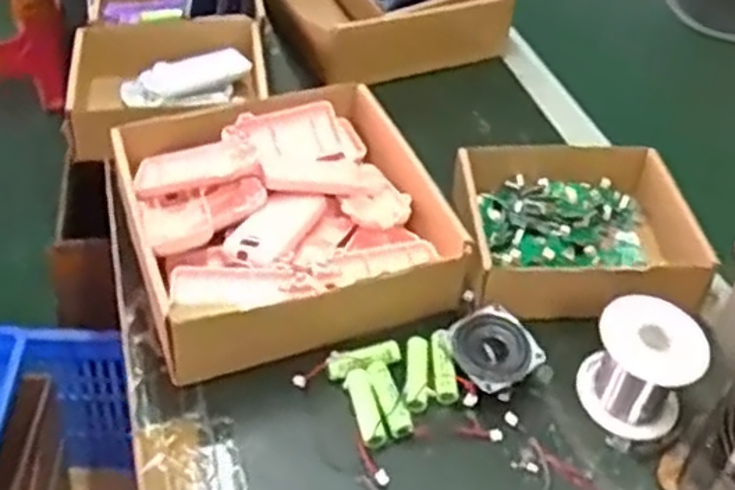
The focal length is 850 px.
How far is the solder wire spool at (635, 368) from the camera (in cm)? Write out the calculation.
Edge pixels: (676, 305), (603, 429)
Actual span ≈ 9.3 cm
Span in the image = √((676 − 603)² + (429 − 305)²) = 144 px
Depth = focal length × actual span ÷ span in the image = 850 × 9.3 ÷ 144 = 54.9 cm
